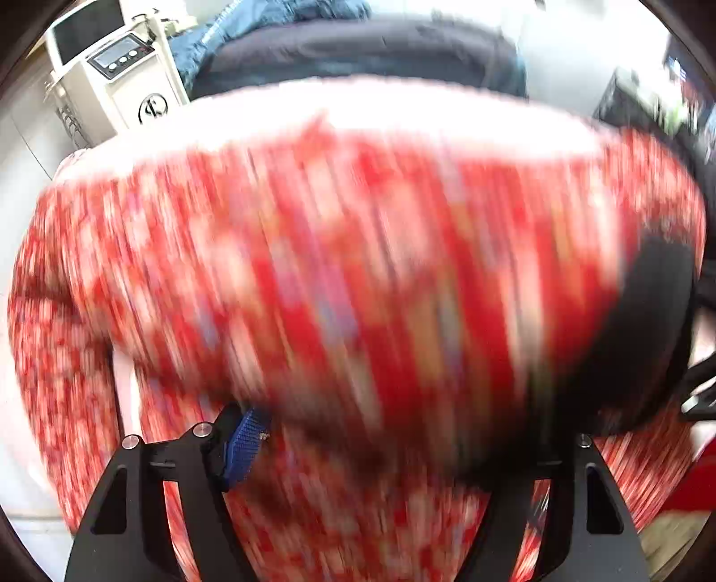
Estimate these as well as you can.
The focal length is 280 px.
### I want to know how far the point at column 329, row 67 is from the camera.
0.675 metres

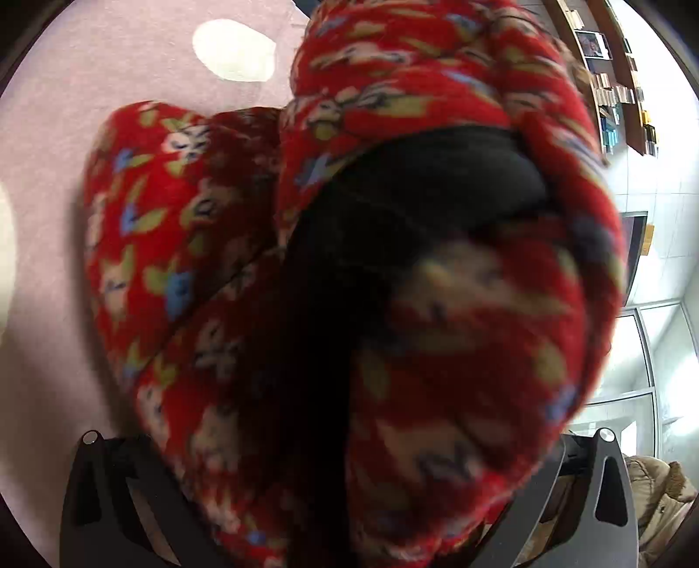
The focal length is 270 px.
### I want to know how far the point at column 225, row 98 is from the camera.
0.121 metres

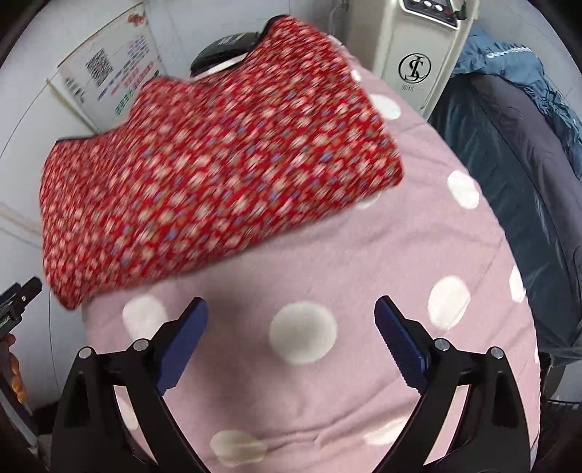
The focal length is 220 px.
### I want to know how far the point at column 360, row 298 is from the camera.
0.237 metres

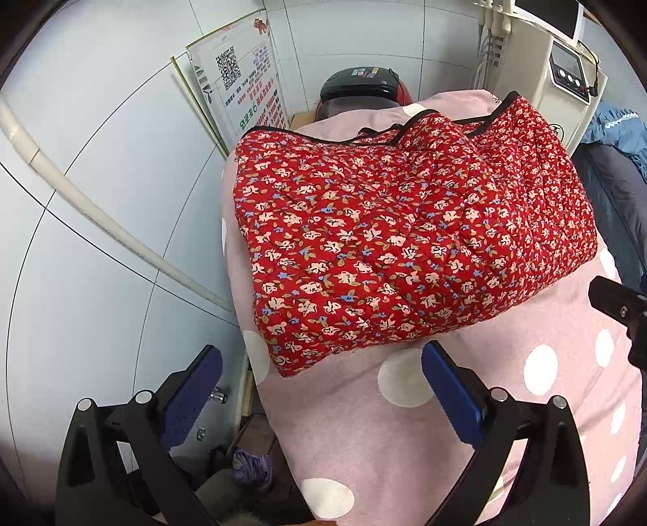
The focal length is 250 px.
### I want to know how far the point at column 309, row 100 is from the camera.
1.123 metres

